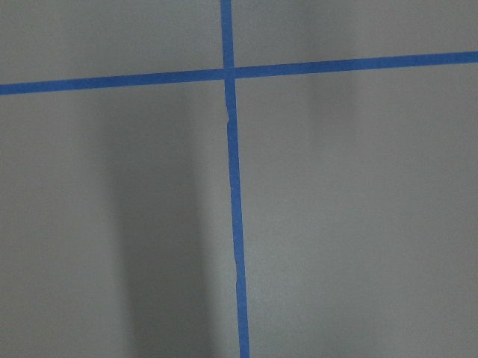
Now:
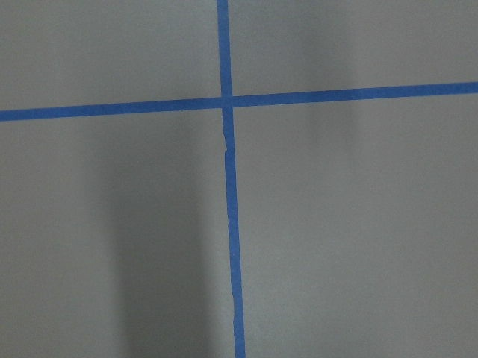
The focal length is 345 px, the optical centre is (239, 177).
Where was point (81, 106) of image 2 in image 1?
[87, 78]
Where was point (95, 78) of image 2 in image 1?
[99, 50]
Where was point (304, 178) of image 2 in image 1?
[304, 148]
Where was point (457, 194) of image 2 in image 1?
[454, 163]
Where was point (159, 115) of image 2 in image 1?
[163, 87]
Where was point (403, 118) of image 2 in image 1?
[403, 89]
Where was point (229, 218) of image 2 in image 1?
[232, 187]
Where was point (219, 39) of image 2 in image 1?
[221, 10]
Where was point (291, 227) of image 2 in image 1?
[292, 195]
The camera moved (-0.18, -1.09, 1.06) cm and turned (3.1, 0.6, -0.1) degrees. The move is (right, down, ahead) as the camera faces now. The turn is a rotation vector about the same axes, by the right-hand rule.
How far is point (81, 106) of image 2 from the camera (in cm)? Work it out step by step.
Same point in image 1: (87, 78)
Lens distortion: small
With the camera's turn undone = (87, 78) rotated by (-3.1, -0.6, 0.1) degrees = (85, 97)
Parallax in y = 97 - 106 = -9 px, too small to triangulate
Depth by eye ≈ 32.8 cm
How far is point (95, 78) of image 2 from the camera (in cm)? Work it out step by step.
Same point in image 1: (99, 50)
Lens distortion: small
With the camera's turn undone = (99, 50) rotated by (-3.1, -0.6, 0.1) degrees = (98, 70)
Parallax in y = 70 - 78 = -8 px, too small to triangulate
Depth by eye ≈ 32.6 cm
